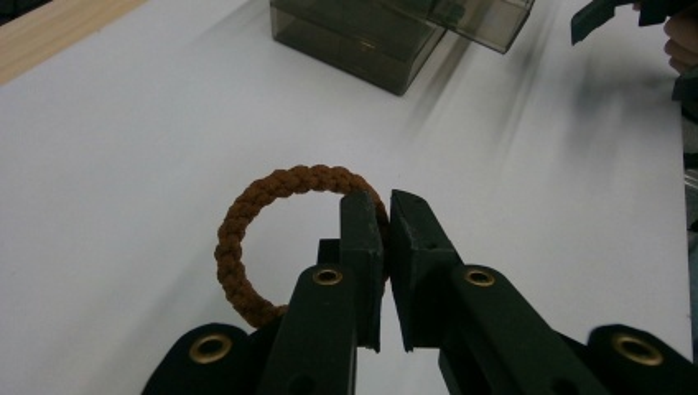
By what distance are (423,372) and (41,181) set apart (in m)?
0.27

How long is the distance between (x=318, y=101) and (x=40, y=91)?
0.21 meters

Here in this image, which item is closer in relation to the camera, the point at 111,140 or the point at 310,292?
the point at 310,292

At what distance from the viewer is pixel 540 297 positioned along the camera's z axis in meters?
0.23

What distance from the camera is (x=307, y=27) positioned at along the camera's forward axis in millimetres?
301

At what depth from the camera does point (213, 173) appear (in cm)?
24.9

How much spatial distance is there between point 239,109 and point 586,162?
11.46 inches

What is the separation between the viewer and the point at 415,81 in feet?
1.07

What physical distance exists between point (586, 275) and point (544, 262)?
0.03 metres

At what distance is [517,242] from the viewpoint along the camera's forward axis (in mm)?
251

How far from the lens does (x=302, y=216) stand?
0.792 ft

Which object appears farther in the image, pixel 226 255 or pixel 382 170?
pixel 382 170

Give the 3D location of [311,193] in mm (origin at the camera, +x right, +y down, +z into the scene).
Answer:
(-26, -3, 251)

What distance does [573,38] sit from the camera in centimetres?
30.4

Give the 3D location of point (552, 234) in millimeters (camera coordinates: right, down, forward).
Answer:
(148, 27, 258)

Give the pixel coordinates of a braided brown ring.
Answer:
[249, 216]

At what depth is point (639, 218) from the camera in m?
0.28
